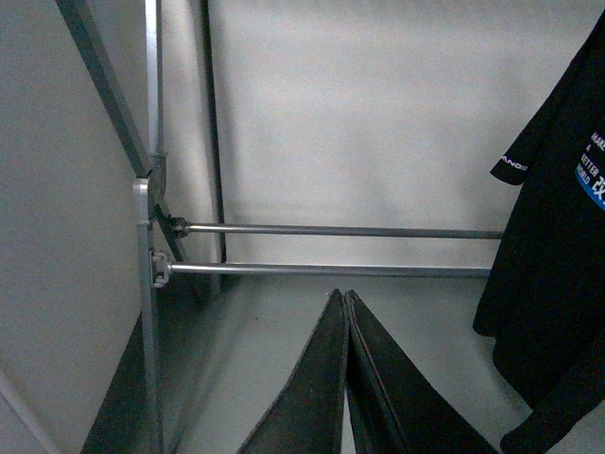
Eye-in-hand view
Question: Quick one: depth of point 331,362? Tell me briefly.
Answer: 72 mm or so.

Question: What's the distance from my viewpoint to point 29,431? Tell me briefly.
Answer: That's 673 mm.

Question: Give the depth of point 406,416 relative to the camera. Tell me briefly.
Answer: Approximately 61 mm.

